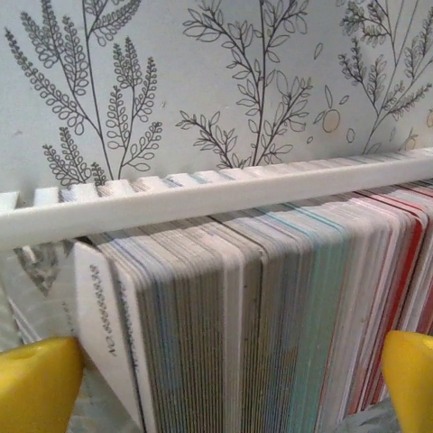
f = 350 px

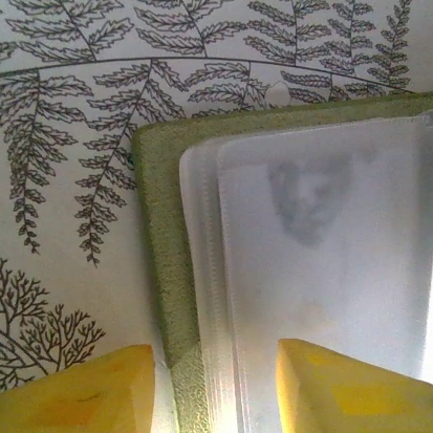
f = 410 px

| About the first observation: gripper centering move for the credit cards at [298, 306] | right: 16 millimetres and up: 15 millimetres |
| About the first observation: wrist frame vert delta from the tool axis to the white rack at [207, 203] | up: 39 millimetres |
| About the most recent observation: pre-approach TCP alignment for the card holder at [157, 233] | left: 13 millimetres and up: 28 millimetres |
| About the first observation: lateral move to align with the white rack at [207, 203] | left: 6 millimetres |
